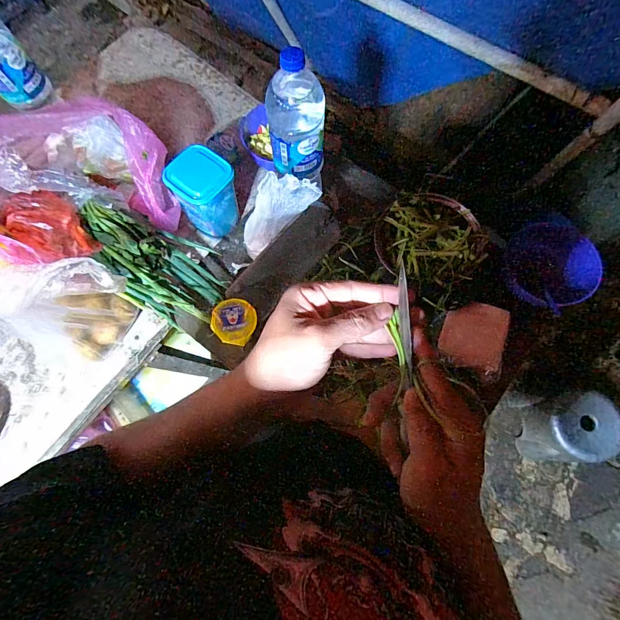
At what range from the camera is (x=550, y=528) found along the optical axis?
4.042 feet

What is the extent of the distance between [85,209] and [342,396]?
532 millimetres

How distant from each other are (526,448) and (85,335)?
1.474m

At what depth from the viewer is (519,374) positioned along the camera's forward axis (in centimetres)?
133.8

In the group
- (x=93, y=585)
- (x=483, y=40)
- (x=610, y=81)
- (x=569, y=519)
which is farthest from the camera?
(x=569, y=519)

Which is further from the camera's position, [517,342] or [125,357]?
[517,342]

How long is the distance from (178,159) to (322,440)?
1.705 feet

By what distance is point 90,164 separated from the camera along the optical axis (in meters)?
0.632

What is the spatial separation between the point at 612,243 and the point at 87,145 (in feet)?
5.481

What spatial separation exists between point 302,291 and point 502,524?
144.3 centimetres

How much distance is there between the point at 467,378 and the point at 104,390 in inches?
25.49

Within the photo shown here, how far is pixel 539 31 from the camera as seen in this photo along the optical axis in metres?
0.784

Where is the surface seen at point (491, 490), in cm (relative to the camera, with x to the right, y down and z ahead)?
(67.7, 67.4, 129.2)

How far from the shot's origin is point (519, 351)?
133.9 cm

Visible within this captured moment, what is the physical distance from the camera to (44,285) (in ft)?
1.550

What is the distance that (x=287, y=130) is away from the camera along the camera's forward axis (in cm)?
50.4

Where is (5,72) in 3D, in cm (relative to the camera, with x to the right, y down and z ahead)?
(-49.5, -38.6, 56.4)

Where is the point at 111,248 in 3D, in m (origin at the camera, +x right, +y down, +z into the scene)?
(-0.329, -0.103, 0.574)

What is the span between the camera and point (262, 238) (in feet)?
1.913

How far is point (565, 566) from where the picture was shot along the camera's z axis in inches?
46.85

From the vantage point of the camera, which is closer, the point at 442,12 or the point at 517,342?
the point at 442,12

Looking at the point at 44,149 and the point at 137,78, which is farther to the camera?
the point at 137,78

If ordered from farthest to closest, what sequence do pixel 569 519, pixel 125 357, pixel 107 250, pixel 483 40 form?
pixel 569 519
pixel 483 40
pixel 125 357
pixel 107 250
